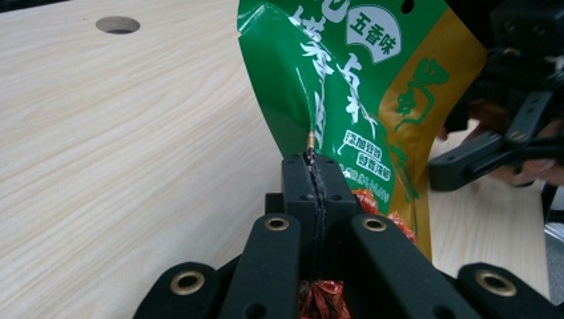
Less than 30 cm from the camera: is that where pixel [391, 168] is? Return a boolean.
true

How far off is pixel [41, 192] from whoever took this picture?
Close to 19.7 cm.

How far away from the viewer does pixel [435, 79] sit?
Depth: 16.7 cm.

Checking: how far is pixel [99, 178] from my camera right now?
21.1 cm or so.

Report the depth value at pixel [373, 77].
Pixel [373, 77] sits about 16.5 cm away.

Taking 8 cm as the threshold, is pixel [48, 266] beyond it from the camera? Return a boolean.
true

